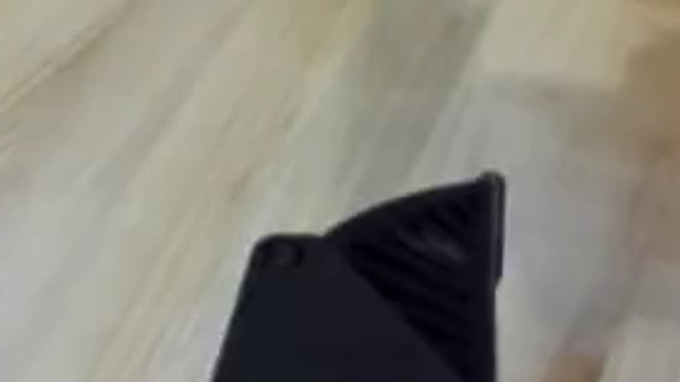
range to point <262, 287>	16 centimeters
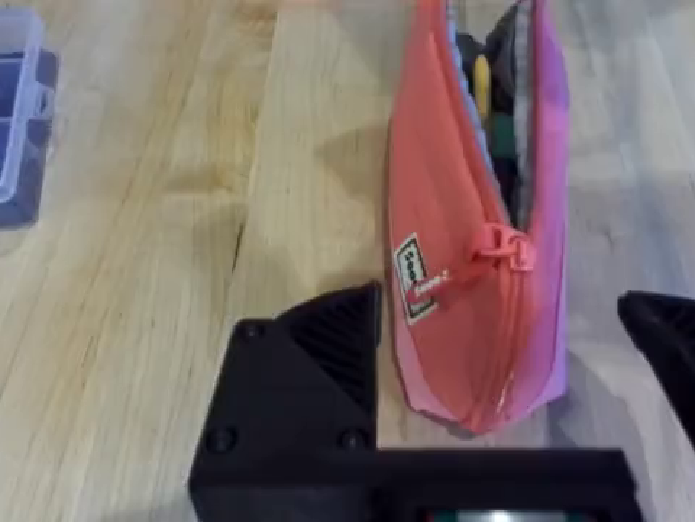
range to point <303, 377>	14 centimeters
